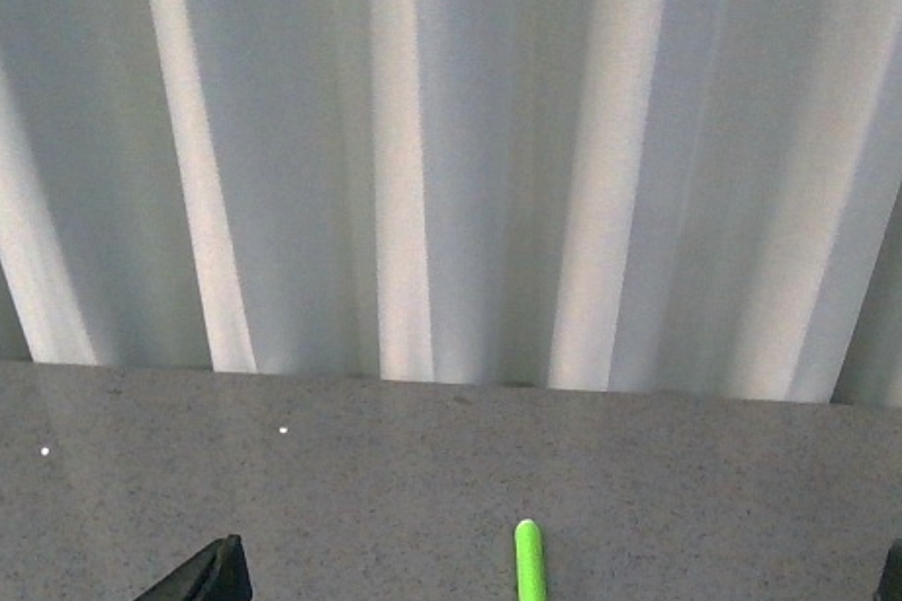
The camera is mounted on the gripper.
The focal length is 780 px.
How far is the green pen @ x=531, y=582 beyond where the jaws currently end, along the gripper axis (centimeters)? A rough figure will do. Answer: 27 centimeters
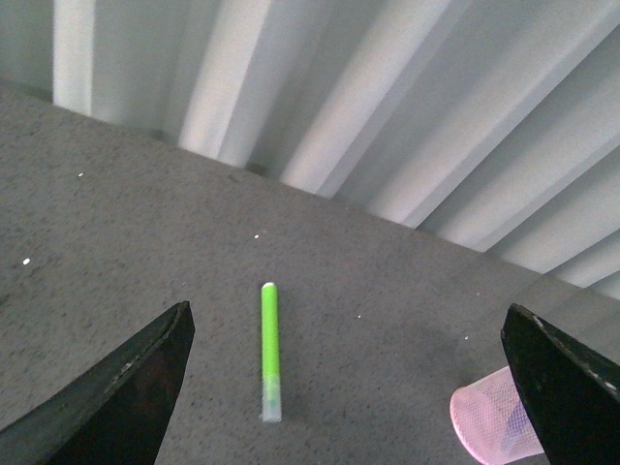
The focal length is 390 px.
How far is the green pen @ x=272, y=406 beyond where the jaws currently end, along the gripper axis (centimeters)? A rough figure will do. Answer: 13 centimeters
